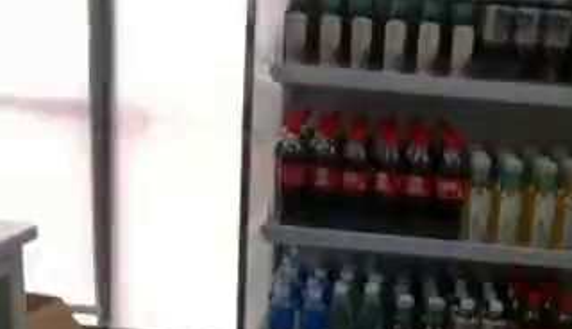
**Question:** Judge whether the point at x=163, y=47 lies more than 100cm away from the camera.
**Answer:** Yes

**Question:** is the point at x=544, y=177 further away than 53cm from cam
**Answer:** Yes

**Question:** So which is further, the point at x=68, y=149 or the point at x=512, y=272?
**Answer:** The point at x=68, y=149

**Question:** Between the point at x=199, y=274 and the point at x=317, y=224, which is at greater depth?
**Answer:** The point at x=199, y=274

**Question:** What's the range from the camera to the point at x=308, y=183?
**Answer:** 134cm

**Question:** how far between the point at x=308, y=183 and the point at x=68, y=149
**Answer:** 110cm

